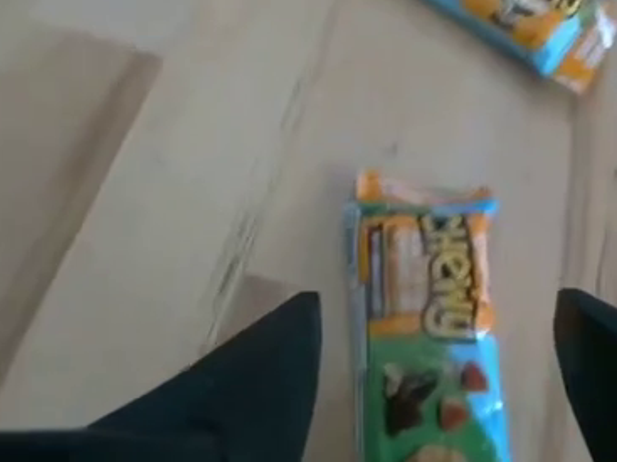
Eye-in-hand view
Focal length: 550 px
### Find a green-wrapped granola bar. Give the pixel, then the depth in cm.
[429, 353], 12.0 cm

